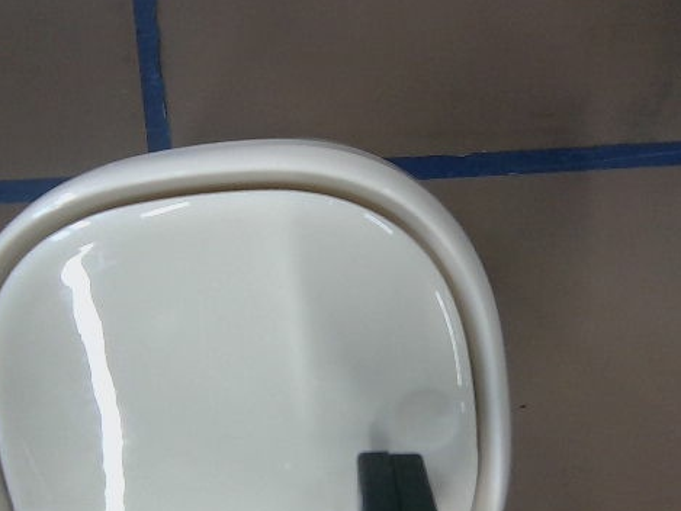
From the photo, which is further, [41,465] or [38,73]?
[38,73]

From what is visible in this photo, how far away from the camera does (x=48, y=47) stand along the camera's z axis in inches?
10.61

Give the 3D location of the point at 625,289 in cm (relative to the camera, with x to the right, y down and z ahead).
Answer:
(12.2, 1.5, 28.7)

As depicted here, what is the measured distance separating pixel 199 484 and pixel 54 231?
7.5 cm

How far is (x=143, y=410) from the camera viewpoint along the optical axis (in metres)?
0.174

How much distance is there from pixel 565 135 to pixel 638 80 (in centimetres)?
3.5

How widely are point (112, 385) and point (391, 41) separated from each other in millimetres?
171

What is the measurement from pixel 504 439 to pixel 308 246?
71 millimetres

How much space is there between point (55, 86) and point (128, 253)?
0.145 m

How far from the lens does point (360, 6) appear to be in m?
0.264

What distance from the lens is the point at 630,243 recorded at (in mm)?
282

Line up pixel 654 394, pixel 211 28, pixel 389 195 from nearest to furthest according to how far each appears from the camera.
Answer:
pixel 389 195, pixel 211 28, pixel 654 394

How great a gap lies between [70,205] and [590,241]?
0.686 feet

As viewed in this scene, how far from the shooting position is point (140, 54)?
0.884ft

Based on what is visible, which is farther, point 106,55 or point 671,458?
point 671,458

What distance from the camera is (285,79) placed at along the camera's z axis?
271mm

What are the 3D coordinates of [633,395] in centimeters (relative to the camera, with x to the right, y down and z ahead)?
(13.0, 6.2, 29.7)

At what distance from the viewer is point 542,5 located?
26.3 centimetres

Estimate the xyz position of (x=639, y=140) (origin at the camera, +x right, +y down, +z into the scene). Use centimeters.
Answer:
(12.2, -4.7, 27.3)

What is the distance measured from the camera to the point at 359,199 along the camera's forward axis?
0.160 m

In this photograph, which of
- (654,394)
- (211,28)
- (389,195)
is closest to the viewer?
(389,195)

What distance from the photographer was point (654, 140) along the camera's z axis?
273 millimetres

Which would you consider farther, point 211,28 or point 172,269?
point 211,28
